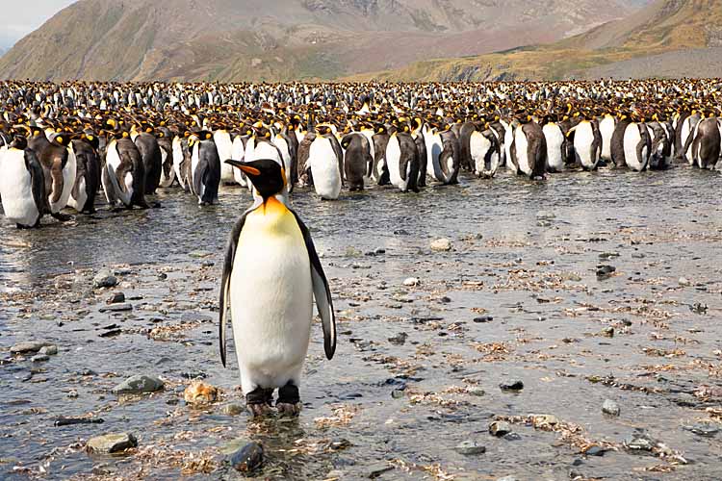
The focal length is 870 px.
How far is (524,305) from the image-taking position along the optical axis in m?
7.01

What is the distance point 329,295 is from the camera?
483 cm

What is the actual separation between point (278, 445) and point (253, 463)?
31cm

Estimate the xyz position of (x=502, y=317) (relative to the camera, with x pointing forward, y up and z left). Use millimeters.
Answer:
(6605, -591, -1082)

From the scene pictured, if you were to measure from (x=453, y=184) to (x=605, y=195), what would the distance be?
309cm

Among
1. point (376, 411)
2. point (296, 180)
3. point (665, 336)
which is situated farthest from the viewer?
point (296, 180)

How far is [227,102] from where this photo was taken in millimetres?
45906

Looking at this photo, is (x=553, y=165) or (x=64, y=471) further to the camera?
(x=553, y=165)

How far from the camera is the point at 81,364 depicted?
18.5 ft

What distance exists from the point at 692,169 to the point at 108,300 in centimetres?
1434

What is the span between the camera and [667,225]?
432 inches

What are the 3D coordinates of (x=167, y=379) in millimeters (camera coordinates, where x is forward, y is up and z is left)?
(5273, -846, 1180)

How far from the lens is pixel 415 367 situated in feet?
17.8

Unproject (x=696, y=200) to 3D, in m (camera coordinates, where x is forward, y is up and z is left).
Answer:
(13.31, 0.61, -5.15)

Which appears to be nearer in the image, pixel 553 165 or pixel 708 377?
pixel 708 377

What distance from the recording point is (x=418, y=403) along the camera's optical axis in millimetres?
4762

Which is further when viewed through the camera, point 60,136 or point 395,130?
point 395,130

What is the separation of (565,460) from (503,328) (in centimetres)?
237

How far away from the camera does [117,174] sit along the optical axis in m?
13.3

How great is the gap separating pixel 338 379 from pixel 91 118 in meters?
16.6

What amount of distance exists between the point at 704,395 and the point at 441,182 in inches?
468

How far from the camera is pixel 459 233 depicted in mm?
10852

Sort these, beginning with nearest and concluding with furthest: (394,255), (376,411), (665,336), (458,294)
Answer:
1. (376,411)
2. (665,336)
3. (458,294)
4. (394,255)
